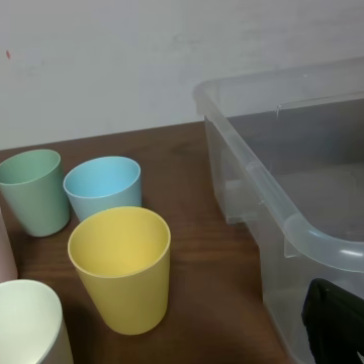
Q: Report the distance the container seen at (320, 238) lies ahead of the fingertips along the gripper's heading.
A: Around 2.2in.
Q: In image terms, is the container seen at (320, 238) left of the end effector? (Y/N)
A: N.
